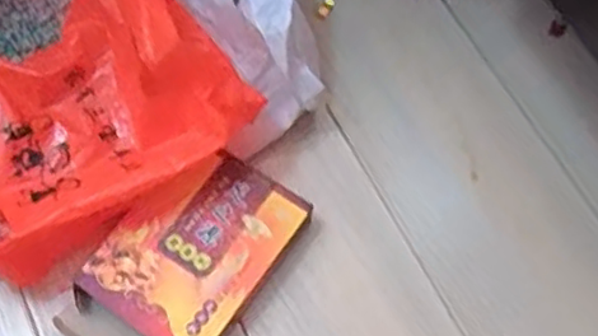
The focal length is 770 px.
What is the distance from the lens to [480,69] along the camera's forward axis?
636mm

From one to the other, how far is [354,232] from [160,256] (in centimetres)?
14.1

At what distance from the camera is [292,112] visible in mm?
564

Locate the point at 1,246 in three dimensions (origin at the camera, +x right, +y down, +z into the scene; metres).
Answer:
(-0.186, 0.049, 0.460)

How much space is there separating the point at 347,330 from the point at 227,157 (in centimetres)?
14.6

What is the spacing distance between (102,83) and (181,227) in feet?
0.398

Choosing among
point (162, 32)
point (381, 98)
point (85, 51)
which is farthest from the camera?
point (381, 98)

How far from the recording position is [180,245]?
1.664 feet

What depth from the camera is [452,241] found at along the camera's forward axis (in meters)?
0.560

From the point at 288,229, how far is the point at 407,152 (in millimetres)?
120

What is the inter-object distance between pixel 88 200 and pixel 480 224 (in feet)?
0.906

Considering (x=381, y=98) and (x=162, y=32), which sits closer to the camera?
(x=162, y=32)

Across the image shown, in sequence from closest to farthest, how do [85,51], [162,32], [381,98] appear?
[162,32] → [85,51] → [381,98]

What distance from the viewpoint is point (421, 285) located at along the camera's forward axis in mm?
547

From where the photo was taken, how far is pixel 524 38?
64.5 centimetres

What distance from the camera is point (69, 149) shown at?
51.4cm

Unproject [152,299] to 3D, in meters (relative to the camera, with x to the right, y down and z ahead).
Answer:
(-0.096, 0.086, 0.490)

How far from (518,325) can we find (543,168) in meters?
0.127

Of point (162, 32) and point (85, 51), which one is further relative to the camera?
point (85, 51)

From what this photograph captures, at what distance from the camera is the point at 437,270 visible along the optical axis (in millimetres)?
552

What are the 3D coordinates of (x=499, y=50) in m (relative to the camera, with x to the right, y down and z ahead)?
(0.156, -0.092, 0.644)

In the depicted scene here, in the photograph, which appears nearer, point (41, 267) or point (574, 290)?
point (41, 267)

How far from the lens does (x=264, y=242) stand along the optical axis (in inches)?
20.16
